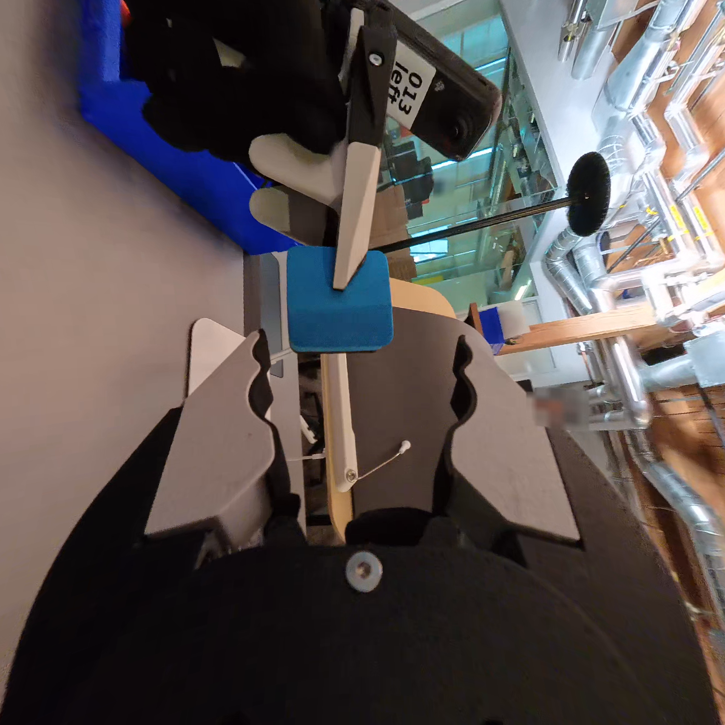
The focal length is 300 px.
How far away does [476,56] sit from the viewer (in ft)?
13.77

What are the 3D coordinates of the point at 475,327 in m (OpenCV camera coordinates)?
(0.596, -0.186, 1.599)

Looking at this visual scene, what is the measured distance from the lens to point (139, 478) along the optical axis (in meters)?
0.07

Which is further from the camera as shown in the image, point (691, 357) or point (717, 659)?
point (717, 659)

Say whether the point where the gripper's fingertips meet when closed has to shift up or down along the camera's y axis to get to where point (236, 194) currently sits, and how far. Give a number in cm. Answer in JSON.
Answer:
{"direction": "up", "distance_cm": 19.7}

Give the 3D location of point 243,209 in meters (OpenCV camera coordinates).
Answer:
(-0.161, -0.208, 0.413)

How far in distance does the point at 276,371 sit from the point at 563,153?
371.1 cm

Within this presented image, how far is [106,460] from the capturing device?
0.25m

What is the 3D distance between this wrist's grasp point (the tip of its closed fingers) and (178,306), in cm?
30.1

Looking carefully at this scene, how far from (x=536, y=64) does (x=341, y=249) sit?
4.72 metres

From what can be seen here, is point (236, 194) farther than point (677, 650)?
Yes

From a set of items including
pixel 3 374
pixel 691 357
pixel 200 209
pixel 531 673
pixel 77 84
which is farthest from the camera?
pixel 691 357

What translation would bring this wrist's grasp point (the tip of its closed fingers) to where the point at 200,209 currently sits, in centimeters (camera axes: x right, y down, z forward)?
(-22.0, -19.2, 25.9)

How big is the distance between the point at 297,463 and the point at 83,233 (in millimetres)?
442

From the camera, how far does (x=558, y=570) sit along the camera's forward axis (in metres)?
0.05

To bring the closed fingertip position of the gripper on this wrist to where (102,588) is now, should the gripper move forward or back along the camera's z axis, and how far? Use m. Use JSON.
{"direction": "back", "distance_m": 0.102}

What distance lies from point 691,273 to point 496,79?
13.471ft

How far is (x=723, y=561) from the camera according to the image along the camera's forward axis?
7.198ft

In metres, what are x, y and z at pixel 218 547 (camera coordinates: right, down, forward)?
(-0.029, 0.037, 0.061)

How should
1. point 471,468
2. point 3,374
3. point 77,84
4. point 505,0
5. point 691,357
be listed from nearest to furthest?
point 471,468 → point 3,374 → point 77,84 → point 691,357 → point 505,0

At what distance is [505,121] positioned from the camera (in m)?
4.64

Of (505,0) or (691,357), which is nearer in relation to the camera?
(691,357)

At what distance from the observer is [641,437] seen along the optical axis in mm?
2867

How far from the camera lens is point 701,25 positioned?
227.3 centimetres

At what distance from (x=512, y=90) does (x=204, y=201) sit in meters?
5.68

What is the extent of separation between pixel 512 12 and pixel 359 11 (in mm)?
5261

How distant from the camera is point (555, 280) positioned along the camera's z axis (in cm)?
383.2
